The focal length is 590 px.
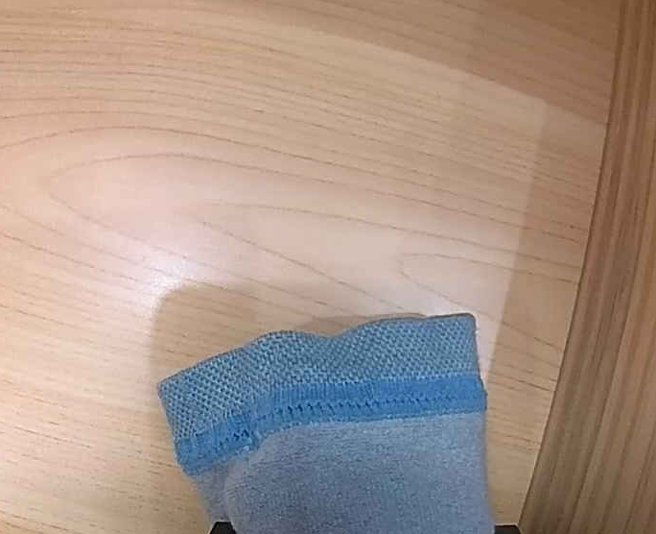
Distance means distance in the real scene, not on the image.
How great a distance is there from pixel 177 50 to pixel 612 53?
0.389ft

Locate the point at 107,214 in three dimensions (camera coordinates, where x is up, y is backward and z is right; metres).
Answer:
(0.014, -0.131, -0.051)

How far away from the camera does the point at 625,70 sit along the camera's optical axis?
0.473 ft

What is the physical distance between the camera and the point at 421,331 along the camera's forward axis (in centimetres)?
10.0

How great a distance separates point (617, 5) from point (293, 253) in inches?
4.90

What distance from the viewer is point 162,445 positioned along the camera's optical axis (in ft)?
0.418

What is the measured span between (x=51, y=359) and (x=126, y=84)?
68 millimetres

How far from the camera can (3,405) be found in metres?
0.124

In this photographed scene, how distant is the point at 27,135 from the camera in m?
0.131

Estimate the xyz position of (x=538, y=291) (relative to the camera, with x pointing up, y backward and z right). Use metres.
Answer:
(-0.005, -0.142, 0.052)

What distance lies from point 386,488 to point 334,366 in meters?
0.022

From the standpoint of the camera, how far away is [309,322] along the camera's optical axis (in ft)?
0.439

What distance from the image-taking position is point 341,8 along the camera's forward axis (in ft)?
0.469

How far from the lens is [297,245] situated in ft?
0.445

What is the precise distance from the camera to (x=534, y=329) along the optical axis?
0.141 meters

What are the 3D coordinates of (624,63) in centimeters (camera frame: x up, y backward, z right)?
(6.1, -14.5, 8.1)

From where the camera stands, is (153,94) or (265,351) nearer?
(265,351)

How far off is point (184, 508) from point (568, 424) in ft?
0.309

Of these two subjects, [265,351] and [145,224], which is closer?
[265,351]

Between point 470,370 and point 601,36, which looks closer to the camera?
point 470,370

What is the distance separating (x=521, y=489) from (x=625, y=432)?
1.53 inches
